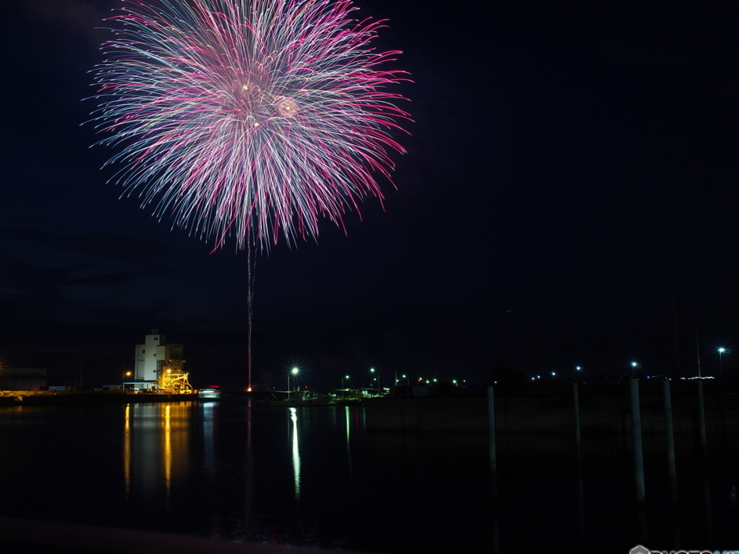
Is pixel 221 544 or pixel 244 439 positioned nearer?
pixel 221 544

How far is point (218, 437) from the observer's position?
49.3 meters

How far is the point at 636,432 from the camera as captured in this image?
15715 mm

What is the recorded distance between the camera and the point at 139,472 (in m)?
29.0

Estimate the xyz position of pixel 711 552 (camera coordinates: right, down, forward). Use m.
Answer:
(7.66, 6.20, 14.89)

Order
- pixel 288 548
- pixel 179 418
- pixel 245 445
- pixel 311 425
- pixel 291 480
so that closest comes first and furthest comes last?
pixel 288 548, pixel 291 480, pixel 245 445, pixel 311 425, pixel 179 418

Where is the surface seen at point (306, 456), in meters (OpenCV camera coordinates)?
(-3.42, 9.83, 36.17)

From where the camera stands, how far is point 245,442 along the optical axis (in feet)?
150

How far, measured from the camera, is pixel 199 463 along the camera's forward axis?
3281cm

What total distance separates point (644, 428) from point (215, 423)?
146 feet

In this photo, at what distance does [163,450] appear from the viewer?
39.0m

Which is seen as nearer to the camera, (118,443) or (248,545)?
(248,545)

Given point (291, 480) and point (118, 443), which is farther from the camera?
point (118, 443)

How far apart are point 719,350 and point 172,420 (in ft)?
188

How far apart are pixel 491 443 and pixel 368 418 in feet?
78.2

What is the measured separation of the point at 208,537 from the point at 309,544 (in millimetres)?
2375

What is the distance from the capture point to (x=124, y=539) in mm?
13783

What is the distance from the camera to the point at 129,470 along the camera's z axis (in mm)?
29811

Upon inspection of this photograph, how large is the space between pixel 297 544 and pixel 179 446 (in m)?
28.7

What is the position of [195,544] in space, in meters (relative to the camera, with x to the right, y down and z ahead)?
(-3.52, 5.42, 13.39)

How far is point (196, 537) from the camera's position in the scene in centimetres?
1426

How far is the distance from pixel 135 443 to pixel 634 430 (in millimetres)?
36567

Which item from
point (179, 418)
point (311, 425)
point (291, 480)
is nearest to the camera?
point (291, 480)
